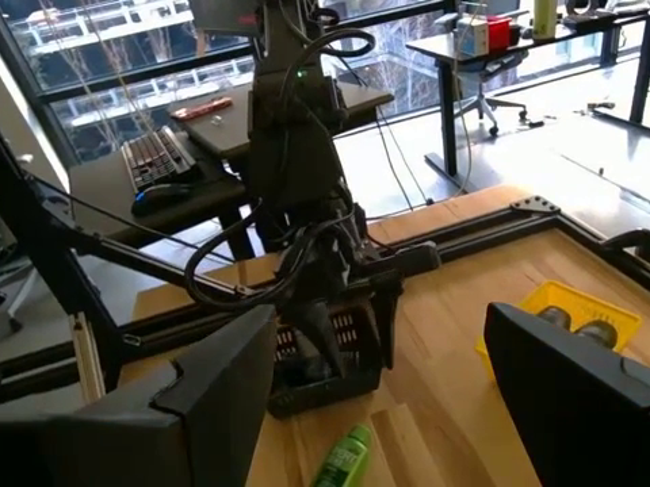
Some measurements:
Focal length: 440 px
Of the surface at (x=420, y=117) and the surface at (x=622, y=161), nearest the camera position is the surface at (x=622, y=161).
The camera's distance to the surface at (x=118, y=33) is greater than its distance to the surface at (x=360, y=203) by 1.6 ft.
In the comparison between the surface at (x=146, y=104) and the surface at (x=580, y=352), the closer to the camera is the surface at (x=580, y=352).
The surface at (x=416, y=106) has a depth from the camera of 12.0 ft.
The distance from the surface at (x=146, y=104) to the surface at (x=580, y=352) is 12.6 ft.
